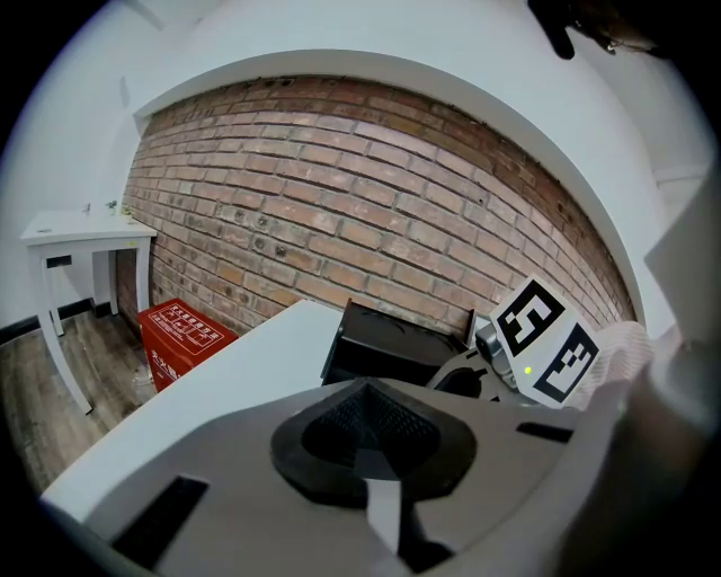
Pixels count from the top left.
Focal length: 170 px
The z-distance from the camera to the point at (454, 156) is 0.371 meters.
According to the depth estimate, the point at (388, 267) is 0.438 meters from the camera.
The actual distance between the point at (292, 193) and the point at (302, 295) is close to 0.290 meters.
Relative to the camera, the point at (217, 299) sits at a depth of 0.481 meters.
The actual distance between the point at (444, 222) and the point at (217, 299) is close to 0.748 meters.
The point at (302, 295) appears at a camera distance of 0.463 meters.
